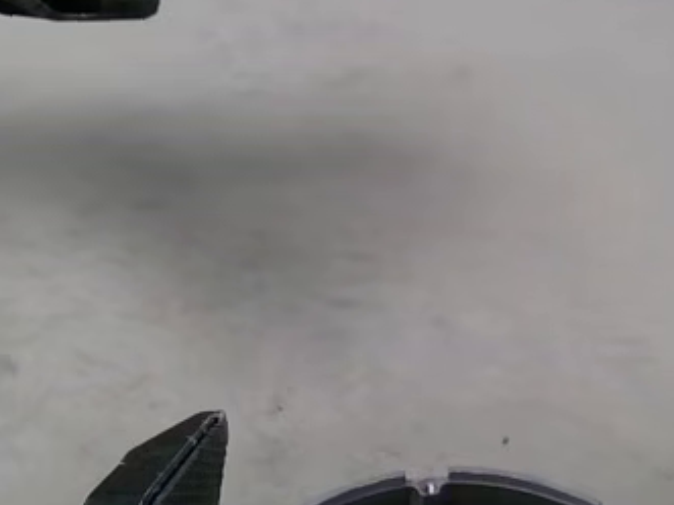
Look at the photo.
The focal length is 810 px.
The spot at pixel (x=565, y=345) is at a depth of 20 centimetres.
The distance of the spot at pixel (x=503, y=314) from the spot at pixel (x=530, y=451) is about 5 centimetres.
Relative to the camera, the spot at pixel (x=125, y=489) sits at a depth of 8 centimetres.
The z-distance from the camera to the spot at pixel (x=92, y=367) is 20 centimetres.
